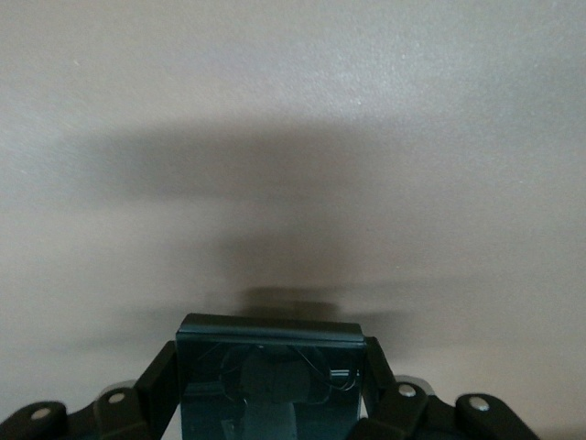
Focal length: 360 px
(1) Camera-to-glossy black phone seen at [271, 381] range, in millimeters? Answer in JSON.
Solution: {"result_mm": 135}
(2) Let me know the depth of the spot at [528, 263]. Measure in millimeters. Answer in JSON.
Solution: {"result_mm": 157}
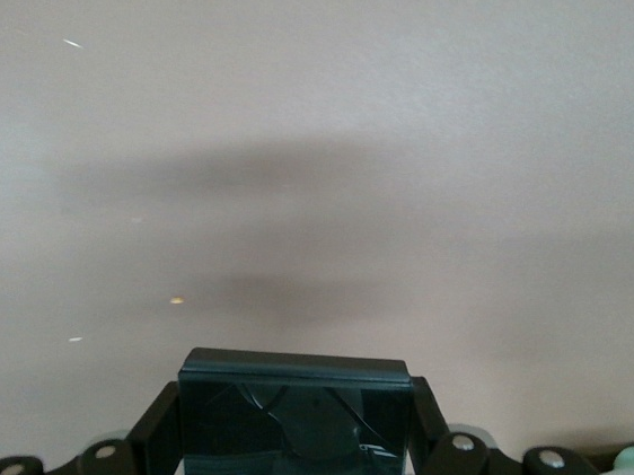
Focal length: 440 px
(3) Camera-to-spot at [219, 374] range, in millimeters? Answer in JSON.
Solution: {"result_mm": 132}
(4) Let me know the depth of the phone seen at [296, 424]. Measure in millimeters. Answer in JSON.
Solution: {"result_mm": 134}
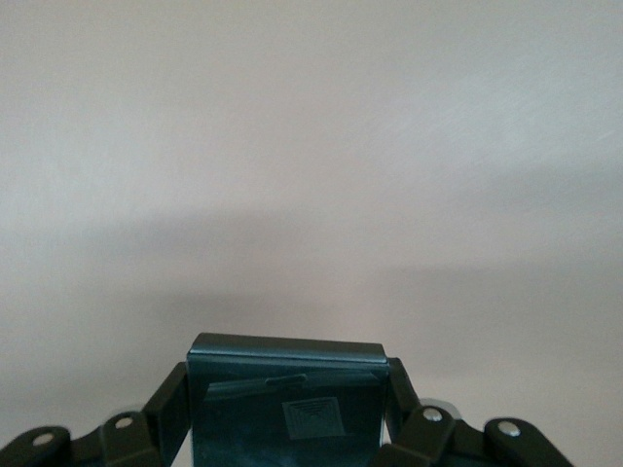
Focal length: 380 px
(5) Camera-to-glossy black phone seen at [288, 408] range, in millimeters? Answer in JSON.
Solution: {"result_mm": 139}
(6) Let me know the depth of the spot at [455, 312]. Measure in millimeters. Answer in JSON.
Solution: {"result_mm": 291}
